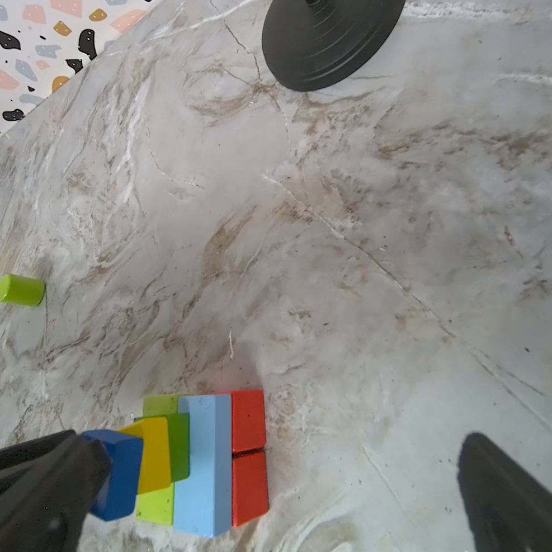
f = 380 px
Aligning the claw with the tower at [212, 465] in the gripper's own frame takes 3.0 cm left and 9.2 cm down.
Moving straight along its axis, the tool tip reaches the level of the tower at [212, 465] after 6.0 cm.
